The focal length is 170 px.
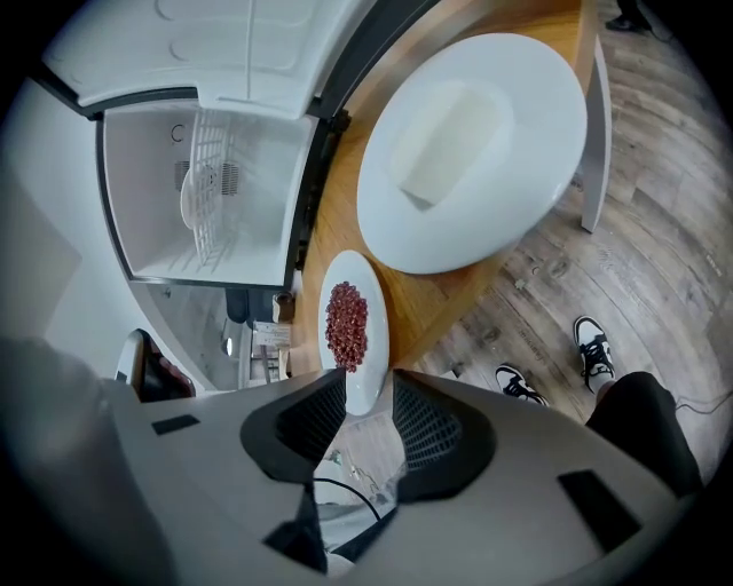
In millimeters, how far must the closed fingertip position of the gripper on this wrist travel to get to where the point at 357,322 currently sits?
43

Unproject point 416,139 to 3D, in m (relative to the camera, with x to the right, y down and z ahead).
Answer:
(0.021, -0.064, 0.059)

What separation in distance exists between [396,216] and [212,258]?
513mm

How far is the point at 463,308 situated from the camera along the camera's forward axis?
3.46 inches

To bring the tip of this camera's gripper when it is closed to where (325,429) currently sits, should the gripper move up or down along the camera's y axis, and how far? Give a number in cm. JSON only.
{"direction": "down", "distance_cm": 2.8}

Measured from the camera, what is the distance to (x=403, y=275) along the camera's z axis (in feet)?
0.35

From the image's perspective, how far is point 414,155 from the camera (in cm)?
6.3

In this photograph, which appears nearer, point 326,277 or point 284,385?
point 284,385

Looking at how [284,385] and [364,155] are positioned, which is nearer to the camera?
[284,385]

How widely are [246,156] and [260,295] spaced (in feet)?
2.96

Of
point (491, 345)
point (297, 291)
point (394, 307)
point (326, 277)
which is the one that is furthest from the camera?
point (491, 345)

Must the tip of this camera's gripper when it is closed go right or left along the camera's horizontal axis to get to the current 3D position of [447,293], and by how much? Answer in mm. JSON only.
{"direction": "right", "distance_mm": 45}

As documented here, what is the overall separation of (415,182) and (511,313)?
0.79 m

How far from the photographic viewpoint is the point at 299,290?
0.48 meters

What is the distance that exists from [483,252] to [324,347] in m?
0.19

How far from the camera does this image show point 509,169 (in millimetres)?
46

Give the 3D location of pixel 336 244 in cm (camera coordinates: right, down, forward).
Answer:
(-4.2, -5.8, 22.1)

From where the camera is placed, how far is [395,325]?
0.388ft

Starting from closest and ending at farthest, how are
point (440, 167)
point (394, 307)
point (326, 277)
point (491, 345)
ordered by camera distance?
1. point (440, 167)
2. point (394, 307)
3. point (326, 277)
4. point (491, 345)

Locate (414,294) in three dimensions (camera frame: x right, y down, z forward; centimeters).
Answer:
(2.7, 0.4, 9.9)

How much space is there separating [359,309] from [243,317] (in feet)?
4.28

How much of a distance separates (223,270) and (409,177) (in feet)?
1.59

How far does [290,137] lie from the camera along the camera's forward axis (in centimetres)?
34.4

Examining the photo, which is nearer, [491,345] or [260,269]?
[260,269]

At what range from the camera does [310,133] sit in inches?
8.82

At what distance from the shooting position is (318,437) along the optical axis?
0.245 ft

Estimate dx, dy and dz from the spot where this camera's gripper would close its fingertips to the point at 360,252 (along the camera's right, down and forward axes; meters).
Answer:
(-0.001, -0.086, 0.052)
